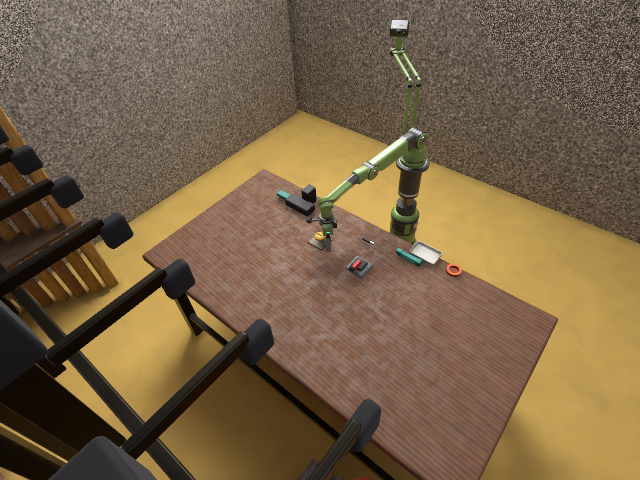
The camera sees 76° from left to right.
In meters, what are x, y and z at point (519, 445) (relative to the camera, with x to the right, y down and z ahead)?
(0.987, 1.017, 2.028)

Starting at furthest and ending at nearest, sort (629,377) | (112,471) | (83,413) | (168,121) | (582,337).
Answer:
(168,121) > (582,337) > (629,377) > (83,413) > (112,471)

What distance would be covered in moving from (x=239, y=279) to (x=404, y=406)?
892mm

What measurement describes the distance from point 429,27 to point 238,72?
5.109ft

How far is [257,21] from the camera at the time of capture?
3.357 m

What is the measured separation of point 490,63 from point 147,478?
3074 mm

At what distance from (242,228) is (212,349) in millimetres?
840

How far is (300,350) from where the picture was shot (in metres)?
1.622

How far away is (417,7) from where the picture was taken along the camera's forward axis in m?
2.878

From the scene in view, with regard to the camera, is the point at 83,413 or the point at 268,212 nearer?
the point at 83,413

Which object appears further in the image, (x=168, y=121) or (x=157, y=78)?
(x=168, y=121)

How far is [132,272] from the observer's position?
114.34 inches

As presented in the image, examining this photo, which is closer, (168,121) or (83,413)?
(83,413)

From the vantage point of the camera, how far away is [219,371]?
0.727 metres

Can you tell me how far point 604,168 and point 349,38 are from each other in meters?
2.139

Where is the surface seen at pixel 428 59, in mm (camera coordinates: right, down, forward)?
(809, -1346, 3055)

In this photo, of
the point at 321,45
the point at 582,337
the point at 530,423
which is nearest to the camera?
the point at 530,423

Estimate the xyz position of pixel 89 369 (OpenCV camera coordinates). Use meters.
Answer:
(-0.751, 0.422, 1.335)

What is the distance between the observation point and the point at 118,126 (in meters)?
2.834

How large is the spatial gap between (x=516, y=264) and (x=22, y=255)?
300.9cm

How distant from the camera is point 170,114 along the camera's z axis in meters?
3.110

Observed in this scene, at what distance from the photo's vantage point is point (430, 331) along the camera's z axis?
165.3 centimetres

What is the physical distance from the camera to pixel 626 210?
109.75 inches
